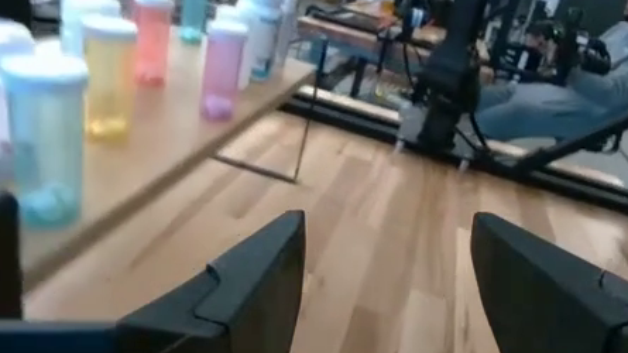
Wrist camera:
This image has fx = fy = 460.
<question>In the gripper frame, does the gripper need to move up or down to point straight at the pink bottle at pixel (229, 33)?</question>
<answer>Up</answer>
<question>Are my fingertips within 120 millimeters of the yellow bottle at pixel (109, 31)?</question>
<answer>No</answer>
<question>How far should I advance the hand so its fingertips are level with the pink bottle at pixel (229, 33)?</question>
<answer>0.196 meters</answer>
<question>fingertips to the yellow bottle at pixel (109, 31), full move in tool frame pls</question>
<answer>Left: 0.131 meters, up: 0.036 meters, forward: 0.132 meters</answer>
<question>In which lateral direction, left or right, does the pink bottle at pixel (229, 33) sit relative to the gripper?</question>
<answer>Left</answer>
